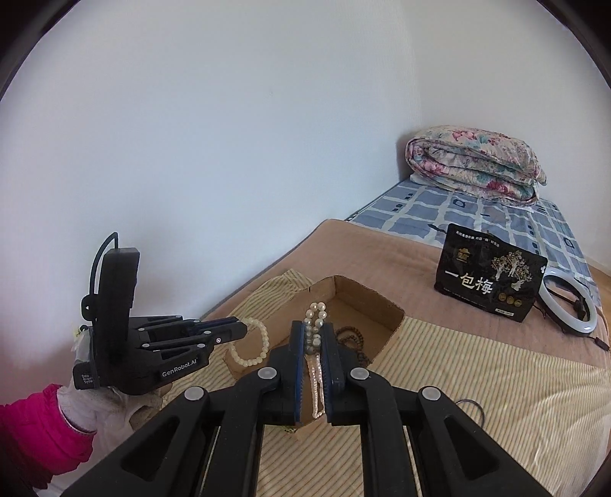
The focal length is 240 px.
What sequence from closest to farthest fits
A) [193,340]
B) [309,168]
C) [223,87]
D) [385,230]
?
[193,340], [223,87], [309,168], [385,230]

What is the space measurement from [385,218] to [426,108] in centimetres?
108.1

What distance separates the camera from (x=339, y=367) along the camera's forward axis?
7.4 cm

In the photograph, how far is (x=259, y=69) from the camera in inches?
15.39

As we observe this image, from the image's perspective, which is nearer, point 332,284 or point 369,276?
point 332,284

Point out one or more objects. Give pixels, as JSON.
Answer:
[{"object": "pearl necklace", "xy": [315, 344]}]

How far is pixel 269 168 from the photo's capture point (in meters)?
0.525

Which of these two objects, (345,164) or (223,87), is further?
(345,164)

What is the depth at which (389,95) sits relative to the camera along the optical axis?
32.90 inches

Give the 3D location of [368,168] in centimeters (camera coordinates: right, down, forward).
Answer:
(24.5, -39.4, 86.7)

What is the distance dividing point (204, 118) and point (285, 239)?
1.263ft

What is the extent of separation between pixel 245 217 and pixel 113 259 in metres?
0.421

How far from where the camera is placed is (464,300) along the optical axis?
0.414 metres

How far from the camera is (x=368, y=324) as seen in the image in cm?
41.4

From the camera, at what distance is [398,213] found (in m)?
0.823

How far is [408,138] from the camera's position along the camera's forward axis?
3.630ft

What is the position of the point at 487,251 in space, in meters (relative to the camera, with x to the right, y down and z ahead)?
(0.351, -0.028, 0.358)

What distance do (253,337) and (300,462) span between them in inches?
8.41
